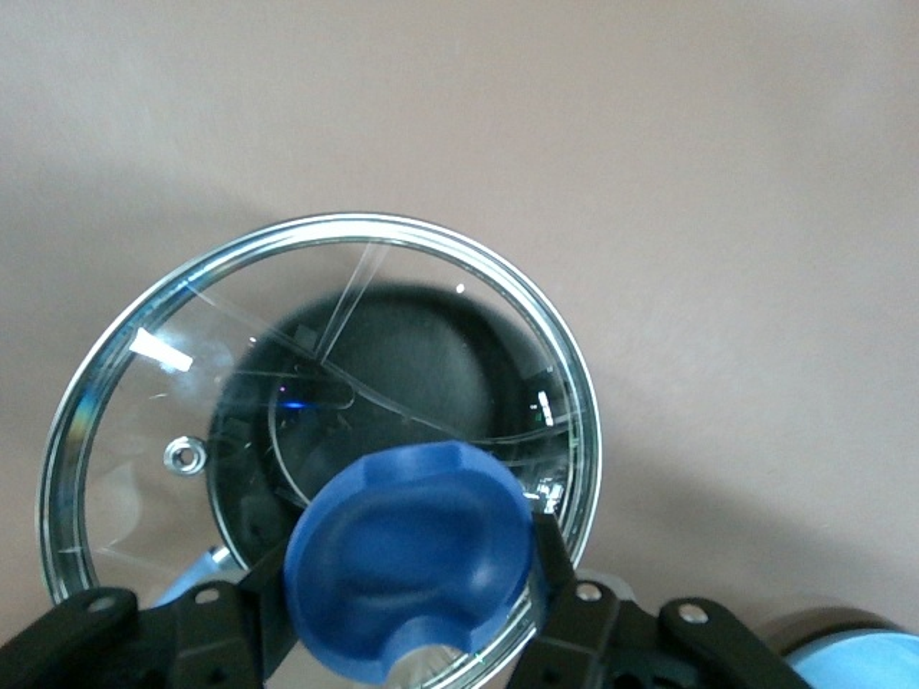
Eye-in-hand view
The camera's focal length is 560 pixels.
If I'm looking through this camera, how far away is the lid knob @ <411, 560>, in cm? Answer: Roughly 13.5 centimetres from the viewpoint.
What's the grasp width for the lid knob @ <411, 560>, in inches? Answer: About 2.3 inches across.
